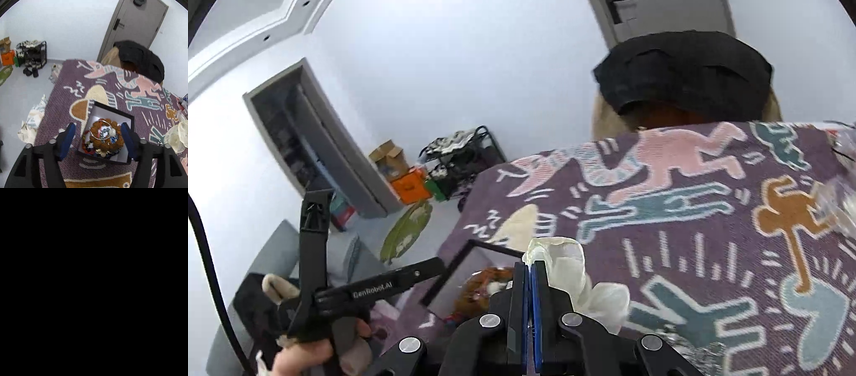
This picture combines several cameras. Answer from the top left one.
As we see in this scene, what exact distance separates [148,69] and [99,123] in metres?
0.604

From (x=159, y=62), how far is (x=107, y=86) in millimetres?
598

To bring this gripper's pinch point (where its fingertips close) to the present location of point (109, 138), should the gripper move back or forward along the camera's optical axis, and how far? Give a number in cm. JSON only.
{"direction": "forward", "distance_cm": 4.0}

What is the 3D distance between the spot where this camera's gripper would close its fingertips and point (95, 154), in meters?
0.090

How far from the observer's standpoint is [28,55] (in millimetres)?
1200

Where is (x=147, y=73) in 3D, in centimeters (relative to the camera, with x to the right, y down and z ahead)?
(40.0, -16.3, 57.6)

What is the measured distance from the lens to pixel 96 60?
1.659m

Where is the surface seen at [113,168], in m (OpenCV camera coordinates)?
(0.042, 0.172, 0.149)

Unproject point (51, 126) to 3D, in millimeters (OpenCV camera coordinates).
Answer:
(-99, 72, 178)

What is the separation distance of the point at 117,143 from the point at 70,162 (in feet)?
0.357

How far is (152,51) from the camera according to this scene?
1263mm

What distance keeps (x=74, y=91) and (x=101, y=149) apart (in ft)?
0.626

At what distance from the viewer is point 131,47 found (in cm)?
54.2

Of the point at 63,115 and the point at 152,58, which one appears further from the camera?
the point at 152,58

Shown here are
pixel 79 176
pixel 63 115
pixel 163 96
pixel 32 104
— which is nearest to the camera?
pixel 79 176

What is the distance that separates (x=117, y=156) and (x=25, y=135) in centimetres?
46.3

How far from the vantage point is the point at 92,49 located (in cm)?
148.6

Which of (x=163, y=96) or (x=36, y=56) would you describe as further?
(x=36, y=56)

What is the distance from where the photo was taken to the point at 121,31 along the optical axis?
47.44 inches

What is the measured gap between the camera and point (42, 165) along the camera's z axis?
0.112 metres

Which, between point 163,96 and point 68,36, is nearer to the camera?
point 163,96

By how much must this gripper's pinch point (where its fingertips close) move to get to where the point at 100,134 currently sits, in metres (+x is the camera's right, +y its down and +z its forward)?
(0.009, 0.043, 0.051)

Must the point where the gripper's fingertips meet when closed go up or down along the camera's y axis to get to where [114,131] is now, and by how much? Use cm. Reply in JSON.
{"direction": "down", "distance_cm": 3.9}

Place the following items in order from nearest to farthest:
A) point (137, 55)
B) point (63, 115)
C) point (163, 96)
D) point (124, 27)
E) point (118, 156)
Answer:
point (118, 156) → point (63, 115) → point (163, 96) → point (137, 55) → point (124, 27)

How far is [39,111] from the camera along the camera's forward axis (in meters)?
0.413

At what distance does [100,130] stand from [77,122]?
0.062 meters

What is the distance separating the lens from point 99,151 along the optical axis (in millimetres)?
163
